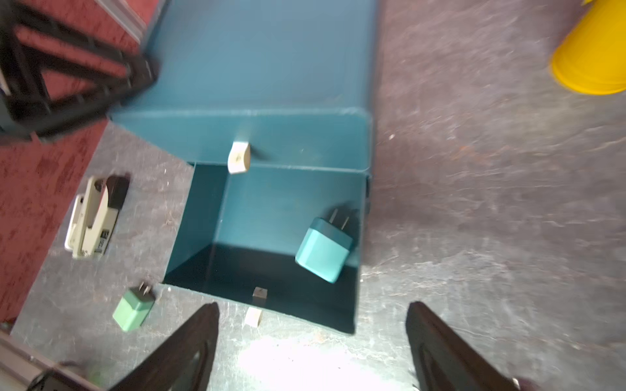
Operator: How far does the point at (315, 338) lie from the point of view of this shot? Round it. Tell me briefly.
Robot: About 28 cm from the camera.
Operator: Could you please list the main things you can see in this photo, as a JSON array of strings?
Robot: ["blue-teal box with an open drawer", "teal plug adapter", "green plug adapter", "white and black stapler", "yellow object", "grey mottled surface", "red surface", "black gripper parts"]
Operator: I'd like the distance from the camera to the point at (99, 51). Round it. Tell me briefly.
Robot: It's 14 cm away.
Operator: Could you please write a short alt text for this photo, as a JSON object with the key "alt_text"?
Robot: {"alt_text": "View from above of an open blue-teal drawer with a plug adapter inside, on a grey mottled surface."}
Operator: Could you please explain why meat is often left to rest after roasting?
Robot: Resting lets the juices settle back through the meat, so less is lost when it is carved.
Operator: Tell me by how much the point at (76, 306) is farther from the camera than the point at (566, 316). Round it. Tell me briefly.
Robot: 17 cm, approximately.
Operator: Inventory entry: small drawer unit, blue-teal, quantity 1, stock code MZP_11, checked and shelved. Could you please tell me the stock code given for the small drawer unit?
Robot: The stock code for the small drawer unit is MZP_11.
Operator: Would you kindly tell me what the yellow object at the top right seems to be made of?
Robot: Smooth plastic, it seems
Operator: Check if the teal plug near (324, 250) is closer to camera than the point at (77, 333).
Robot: Yes.
